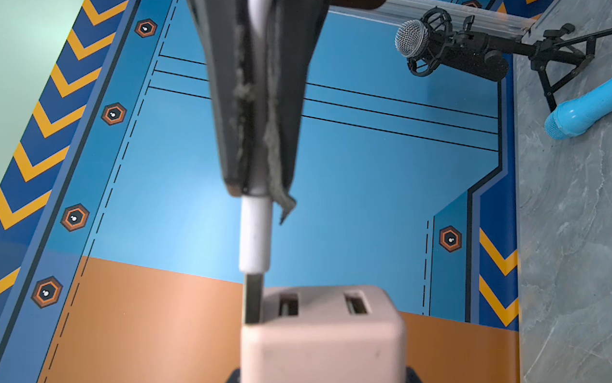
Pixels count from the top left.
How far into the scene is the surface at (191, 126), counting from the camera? 651 millimeters
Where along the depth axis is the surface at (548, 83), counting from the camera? 464 millimeters
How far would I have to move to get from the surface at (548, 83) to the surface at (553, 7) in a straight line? 216 millimeters
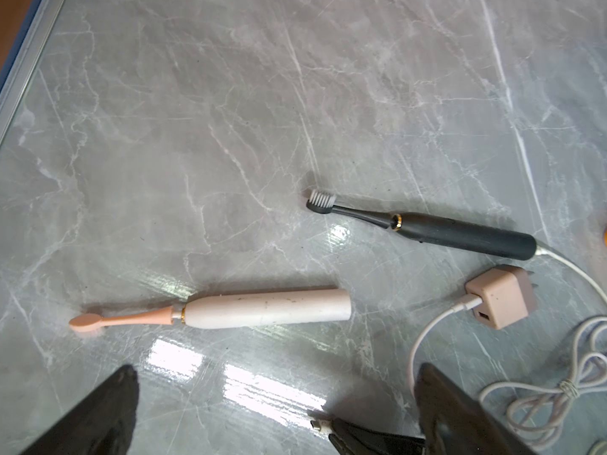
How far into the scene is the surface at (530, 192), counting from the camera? 309 millimeters
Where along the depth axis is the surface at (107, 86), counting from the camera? 212 millimeters
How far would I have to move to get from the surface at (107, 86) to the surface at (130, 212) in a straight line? 96 millimeters
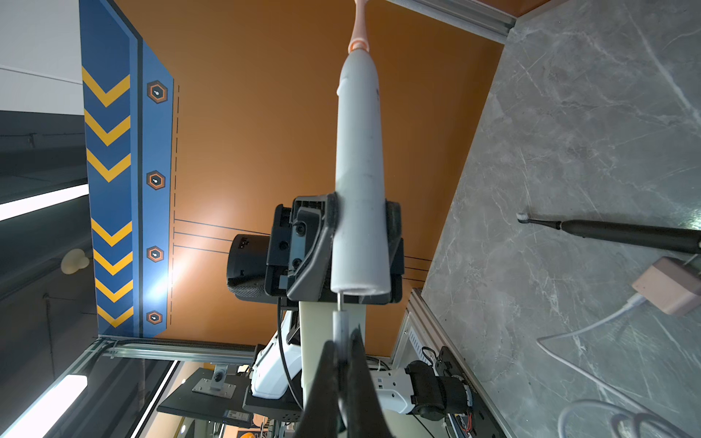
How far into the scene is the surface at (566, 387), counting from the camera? 361 millimeters
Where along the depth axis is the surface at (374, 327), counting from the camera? 856 millimeters
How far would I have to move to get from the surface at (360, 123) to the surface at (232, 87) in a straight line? 587 millimeters
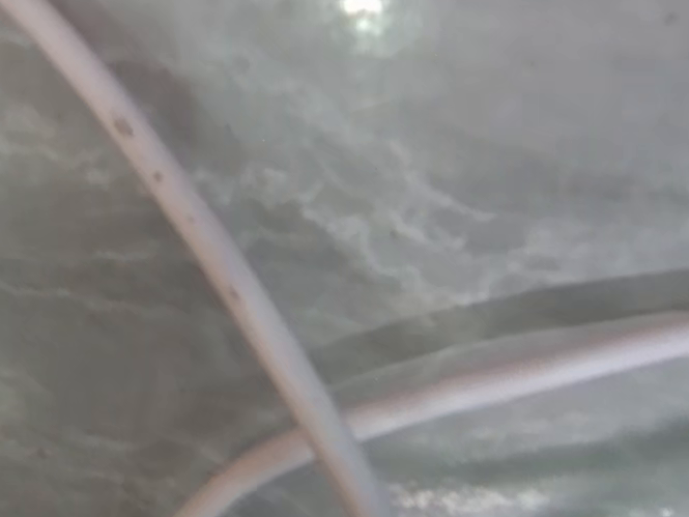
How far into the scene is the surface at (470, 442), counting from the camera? 98 millimeters
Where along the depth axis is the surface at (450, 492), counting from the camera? 100 millimeters
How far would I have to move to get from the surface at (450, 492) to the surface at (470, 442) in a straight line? 7 millimeters
